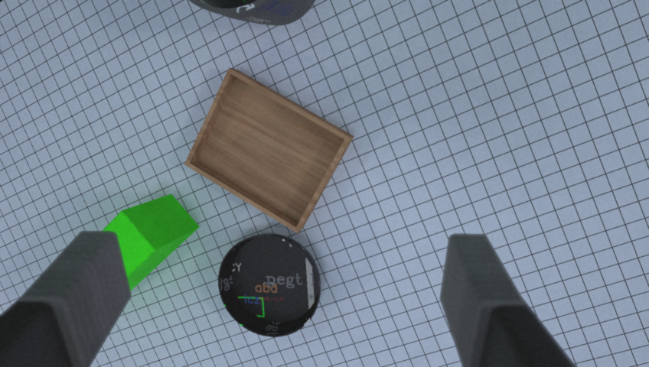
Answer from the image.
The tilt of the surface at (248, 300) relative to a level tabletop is 0°.
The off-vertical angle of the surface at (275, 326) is 14°.
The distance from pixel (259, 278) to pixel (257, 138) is 11.4 centimetres.
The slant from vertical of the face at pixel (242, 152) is 90°.
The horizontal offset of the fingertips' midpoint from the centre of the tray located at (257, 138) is 8.4 centimetres.
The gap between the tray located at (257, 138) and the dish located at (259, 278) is 0.7 centimetres.
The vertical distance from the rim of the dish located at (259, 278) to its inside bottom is 1.7 centimetres.
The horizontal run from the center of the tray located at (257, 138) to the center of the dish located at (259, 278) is 10.5 centimetres.
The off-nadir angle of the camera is 15°.
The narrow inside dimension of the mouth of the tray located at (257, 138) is 7.7 centimetres.
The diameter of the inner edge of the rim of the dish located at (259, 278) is 8.0 centimetres.
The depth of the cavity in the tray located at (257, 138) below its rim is 1.3 centimetres.
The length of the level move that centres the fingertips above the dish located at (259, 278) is 12.8 centimetres.
